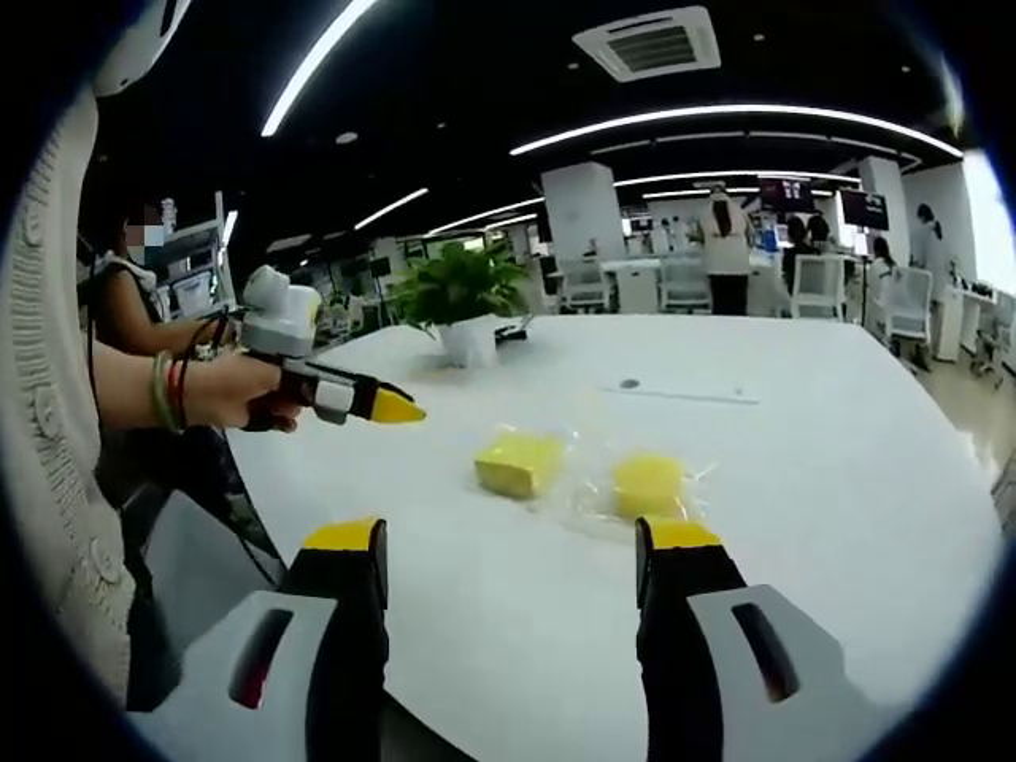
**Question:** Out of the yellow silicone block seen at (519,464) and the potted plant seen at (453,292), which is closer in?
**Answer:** That's the yellow silicone block.

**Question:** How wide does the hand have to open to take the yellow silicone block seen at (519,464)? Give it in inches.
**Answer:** Roughly 4.1 in.

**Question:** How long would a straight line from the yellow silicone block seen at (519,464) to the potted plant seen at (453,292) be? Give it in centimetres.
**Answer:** Looks like 51.9 cm.

